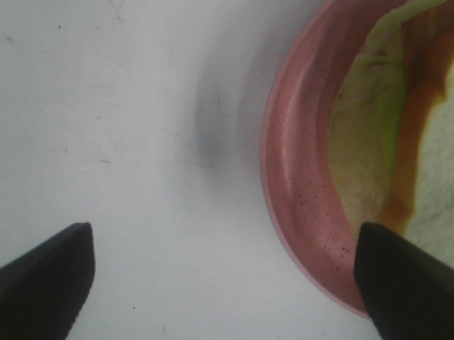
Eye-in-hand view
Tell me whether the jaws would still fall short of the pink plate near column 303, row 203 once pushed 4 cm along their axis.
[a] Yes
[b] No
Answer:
a
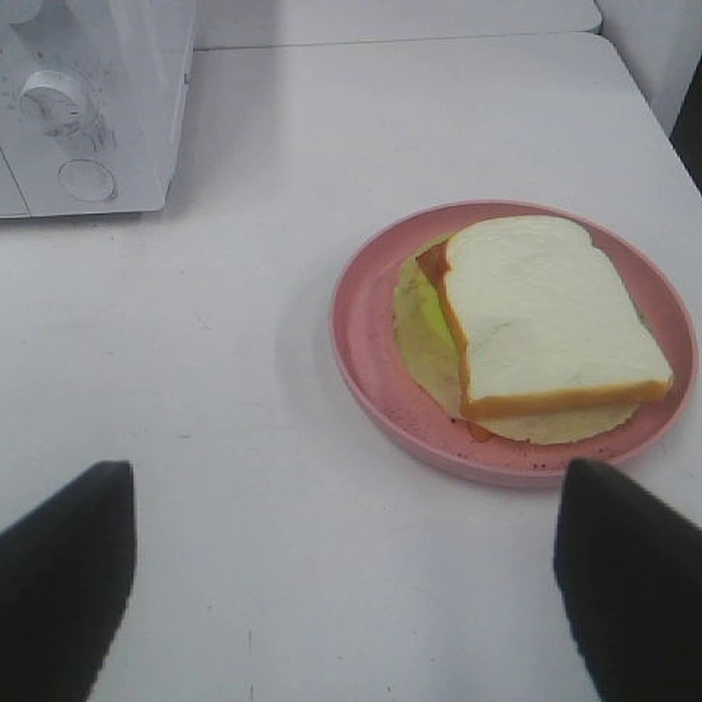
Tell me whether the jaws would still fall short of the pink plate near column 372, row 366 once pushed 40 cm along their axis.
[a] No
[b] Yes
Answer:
a
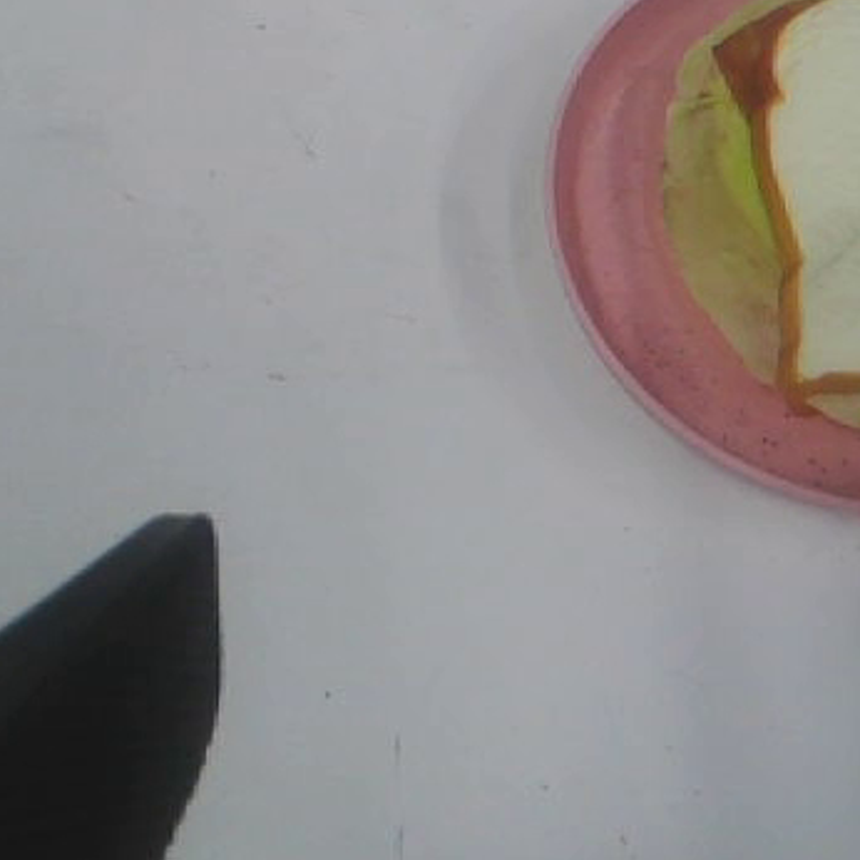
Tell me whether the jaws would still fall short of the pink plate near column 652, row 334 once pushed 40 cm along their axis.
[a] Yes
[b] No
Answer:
b
